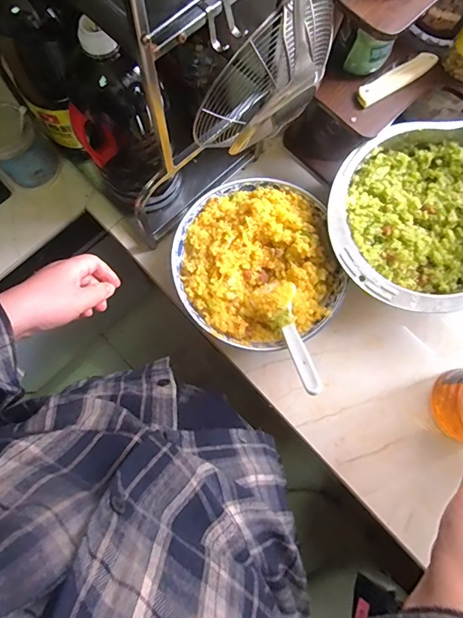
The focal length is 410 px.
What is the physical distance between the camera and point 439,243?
544mm

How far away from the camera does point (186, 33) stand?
0.935ft

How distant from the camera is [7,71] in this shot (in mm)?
459

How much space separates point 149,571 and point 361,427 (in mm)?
405

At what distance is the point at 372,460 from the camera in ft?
1.862

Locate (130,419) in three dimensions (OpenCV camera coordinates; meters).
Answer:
(-0.078, 0.082, 0.334)

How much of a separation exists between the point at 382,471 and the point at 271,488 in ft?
0.705

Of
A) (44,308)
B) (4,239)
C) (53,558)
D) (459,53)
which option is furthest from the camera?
(4,239)

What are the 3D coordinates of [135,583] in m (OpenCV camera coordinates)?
(-0.048, 0.131, 0.224)

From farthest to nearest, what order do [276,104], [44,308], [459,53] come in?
1. [459,53]
2. [44,308]
3. [276,104]

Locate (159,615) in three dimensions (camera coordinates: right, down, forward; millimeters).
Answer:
(-35, 142, 220)

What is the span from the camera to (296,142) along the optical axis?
637mm

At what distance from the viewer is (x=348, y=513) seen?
124.4 centimetres

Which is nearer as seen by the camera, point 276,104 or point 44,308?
point 276,104

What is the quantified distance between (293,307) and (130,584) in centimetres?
35.3

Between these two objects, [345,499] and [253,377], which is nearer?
[253,377]

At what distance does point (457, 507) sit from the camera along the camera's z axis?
395 mm

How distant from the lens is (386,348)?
23.25 inches

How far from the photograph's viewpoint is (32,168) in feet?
1.804

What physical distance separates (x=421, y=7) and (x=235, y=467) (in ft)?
1.529

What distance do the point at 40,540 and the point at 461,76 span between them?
630 mm

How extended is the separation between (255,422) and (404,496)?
2.989 feet

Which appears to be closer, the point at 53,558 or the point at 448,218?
the point at 53,558
